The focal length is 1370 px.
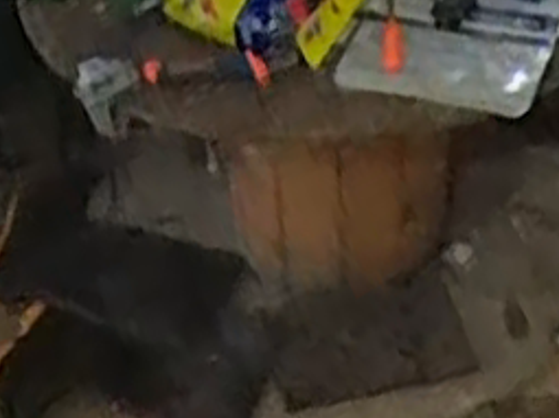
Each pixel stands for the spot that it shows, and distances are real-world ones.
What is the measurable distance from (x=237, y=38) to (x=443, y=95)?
245 mm

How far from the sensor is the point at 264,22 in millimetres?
1515

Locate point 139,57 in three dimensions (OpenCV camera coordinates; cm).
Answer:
(-15.2, -16.4, 148.6)

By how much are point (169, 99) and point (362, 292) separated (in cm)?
45.0

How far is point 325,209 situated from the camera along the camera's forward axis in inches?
66.27

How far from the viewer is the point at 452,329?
6.608 feet

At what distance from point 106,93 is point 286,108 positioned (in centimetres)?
20.2

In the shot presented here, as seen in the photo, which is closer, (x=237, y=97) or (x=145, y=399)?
(x=237, y=97)

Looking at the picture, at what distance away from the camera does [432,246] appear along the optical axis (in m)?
1.911

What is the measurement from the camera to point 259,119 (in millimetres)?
1560

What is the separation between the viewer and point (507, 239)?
2.055 meters

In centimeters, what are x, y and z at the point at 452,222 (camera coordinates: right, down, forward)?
(24.4, 1.9, 193.5)

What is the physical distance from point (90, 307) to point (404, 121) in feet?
1.608

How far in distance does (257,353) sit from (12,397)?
0.998 ft

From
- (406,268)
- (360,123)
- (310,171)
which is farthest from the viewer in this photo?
(406,268)

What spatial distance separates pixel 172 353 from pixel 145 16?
45.7cm

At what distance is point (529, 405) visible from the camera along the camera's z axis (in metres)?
1.693

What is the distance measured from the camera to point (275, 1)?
4.932 ft

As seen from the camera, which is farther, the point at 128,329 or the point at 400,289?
the point at 400,289

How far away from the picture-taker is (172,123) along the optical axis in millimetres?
1547

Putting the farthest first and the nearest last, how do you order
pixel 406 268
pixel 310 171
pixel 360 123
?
pixel 406 268, pixel 310 171, pixel 360 123

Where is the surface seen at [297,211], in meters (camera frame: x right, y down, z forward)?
(0.021, 0.003, 1.633)
